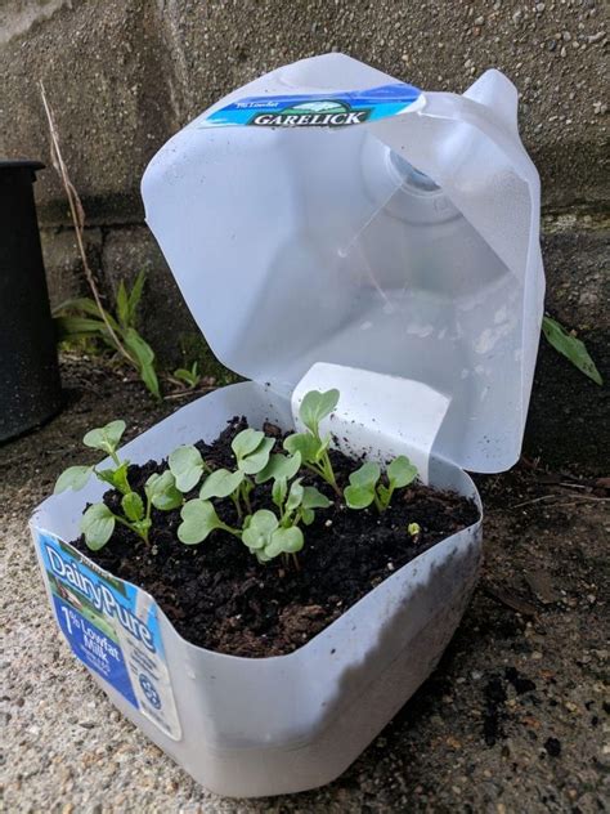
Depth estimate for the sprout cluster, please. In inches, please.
15.1 inches.
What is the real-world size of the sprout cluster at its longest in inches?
4.9 inches.
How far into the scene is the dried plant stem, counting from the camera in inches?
26.0 inches.
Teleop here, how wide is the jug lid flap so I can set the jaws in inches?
6.2 inches.
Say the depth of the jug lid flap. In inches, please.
17.1 inches.
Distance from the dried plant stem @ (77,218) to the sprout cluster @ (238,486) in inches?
12.9 inches.
